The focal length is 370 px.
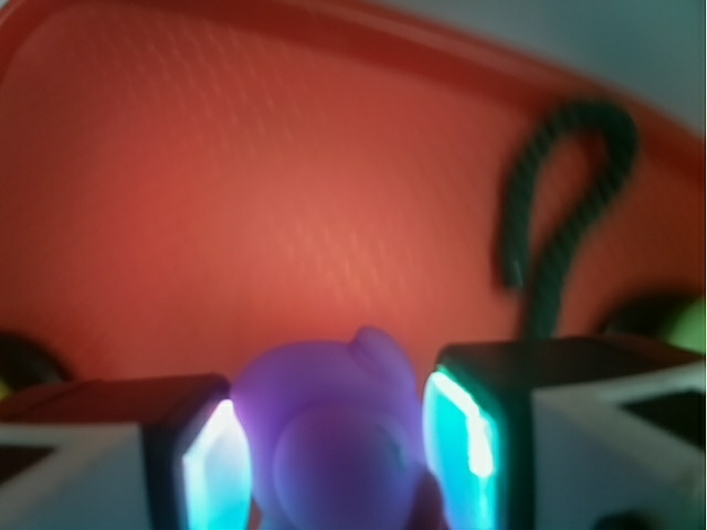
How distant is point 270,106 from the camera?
5.89 inches

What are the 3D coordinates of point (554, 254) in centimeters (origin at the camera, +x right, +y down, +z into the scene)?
(9.2, -0.7, 15.0)

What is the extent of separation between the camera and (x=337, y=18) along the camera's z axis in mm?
149

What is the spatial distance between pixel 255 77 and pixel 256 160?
0.04m

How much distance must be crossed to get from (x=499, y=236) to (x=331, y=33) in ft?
0.36

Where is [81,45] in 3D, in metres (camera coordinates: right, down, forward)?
(-0.112, -0.099, 0.147)

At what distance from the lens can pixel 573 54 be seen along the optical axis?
0.15m

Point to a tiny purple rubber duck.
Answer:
[331, 442]

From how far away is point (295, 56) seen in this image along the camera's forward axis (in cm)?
15.0

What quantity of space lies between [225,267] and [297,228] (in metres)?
0.03

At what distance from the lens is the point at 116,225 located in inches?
5.74

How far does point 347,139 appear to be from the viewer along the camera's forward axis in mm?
150

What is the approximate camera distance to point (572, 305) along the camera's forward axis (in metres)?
0.15

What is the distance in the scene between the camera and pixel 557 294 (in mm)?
150

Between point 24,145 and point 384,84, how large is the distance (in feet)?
0.52
